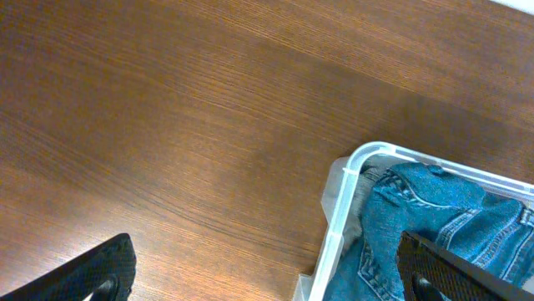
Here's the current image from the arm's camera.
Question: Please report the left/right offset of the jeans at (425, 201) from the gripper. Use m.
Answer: right 0.140 m

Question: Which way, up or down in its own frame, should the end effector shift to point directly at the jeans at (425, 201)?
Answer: down

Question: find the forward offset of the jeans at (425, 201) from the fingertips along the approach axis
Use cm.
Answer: 12.3 cm

